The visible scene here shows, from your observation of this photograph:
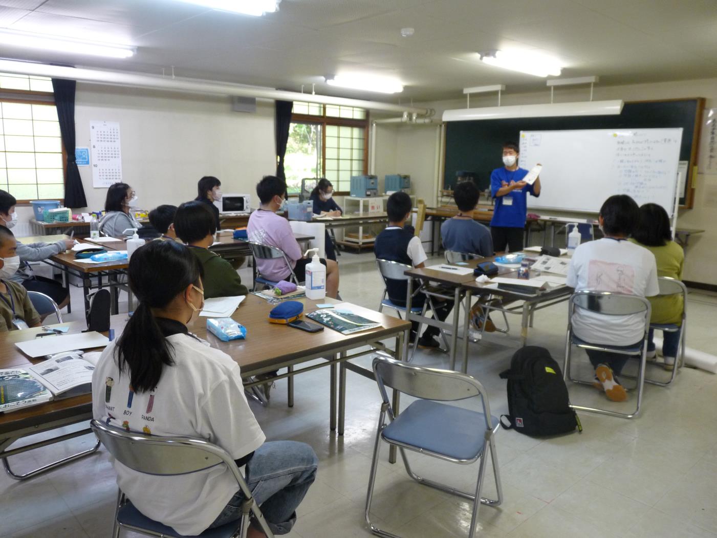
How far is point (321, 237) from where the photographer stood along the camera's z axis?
5.71 meters

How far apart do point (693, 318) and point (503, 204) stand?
2.10 metres

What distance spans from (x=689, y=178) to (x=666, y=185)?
0.44 metres

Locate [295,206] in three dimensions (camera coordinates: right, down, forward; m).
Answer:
(-0.78, -0.78, 6.67)

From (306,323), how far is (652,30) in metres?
3.71

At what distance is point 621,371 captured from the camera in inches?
135

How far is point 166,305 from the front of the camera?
134 centimetres

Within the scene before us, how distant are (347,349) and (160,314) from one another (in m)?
0.89

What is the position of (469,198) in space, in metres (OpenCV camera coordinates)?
(0.81, -0.52, 3.93)

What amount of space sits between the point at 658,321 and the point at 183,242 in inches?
115

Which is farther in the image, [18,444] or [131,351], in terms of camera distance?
[18,444]

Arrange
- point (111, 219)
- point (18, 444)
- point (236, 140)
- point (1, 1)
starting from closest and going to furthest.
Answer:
point (18, 444) < point (1, 1) < point (111, 219) < point (236, 140)

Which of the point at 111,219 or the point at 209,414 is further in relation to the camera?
the point at 111,219

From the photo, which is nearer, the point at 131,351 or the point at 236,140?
the point at 131,351

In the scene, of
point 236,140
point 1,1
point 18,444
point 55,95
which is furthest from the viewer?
point 236,140

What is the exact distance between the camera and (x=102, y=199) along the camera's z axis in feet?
22.1

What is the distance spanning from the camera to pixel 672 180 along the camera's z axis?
5977 millimetres

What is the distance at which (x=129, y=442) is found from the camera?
123cm

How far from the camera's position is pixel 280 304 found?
2.29 m

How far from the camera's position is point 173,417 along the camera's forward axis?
1264 millimetres

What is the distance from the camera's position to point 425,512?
2141mm

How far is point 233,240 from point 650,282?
10.7ft

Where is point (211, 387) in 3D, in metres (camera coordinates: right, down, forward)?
(-0.35, 0.28, 1.27)
